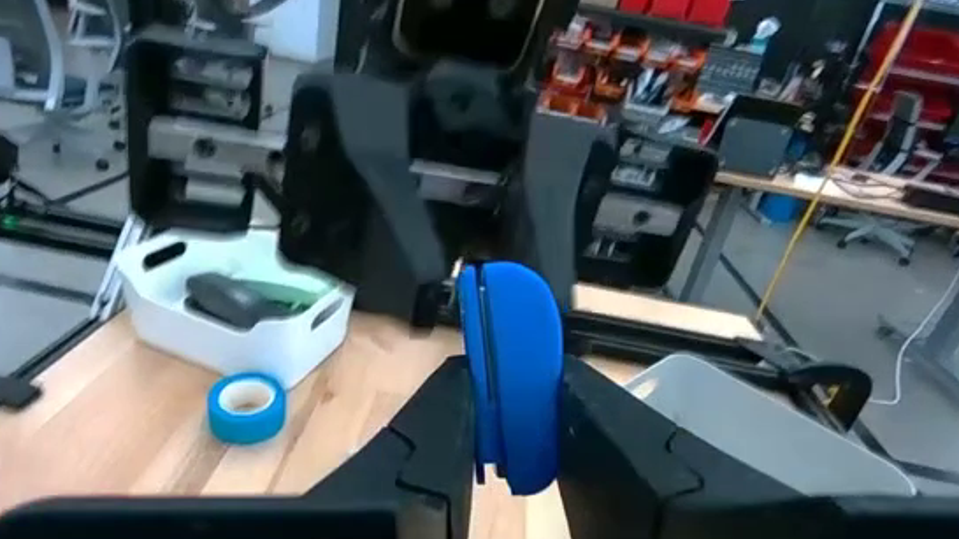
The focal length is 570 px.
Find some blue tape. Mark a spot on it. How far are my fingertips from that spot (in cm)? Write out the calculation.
Where the fingertips would meet: pixel (508, 378), depth ≈ 10.9 cm
Blue tape: pixel (246, 401), depth ≈ 47.1 cm
Ahead = object depth - fingertip depth = 47.1 - 10.9 = 36.2 cm
Right of the fingertips ≈ -18.3 cm
Down from the fingertips ≈ 8.1 cm
Total distance = √(ahead² + right² + down²) = √(36.2² + (-18.3)² + 8.1²) = 41.4 cm
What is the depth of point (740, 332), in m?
0.747
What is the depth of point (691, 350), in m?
0.672
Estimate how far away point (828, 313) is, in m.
3.020
